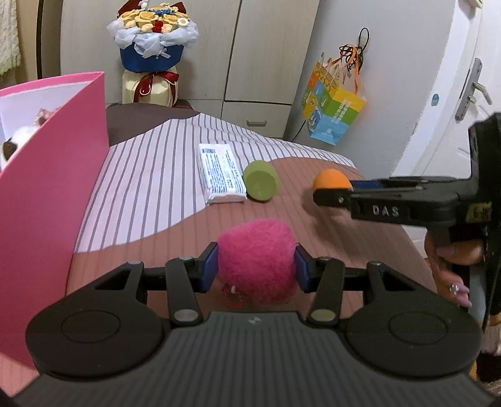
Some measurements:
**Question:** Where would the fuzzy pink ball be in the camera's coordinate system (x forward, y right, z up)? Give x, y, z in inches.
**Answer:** (5.1, 0.1, -1.6)

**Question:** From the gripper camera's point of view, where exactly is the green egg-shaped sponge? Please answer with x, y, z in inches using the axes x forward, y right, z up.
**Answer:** (9.7, 0.3, 0.3)

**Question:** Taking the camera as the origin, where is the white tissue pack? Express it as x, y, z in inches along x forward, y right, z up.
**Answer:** (9.7, -1.3, 0.8)

